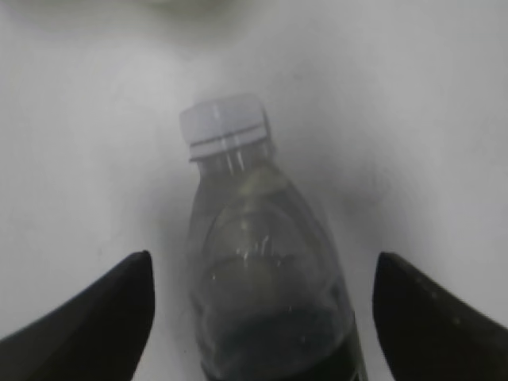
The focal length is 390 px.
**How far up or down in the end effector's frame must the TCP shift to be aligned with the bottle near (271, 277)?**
2 centimetres down

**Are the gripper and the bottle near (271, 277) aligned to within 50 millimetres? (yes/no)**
Yes

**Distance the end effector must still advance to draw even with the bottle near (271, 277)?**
4 centimetres

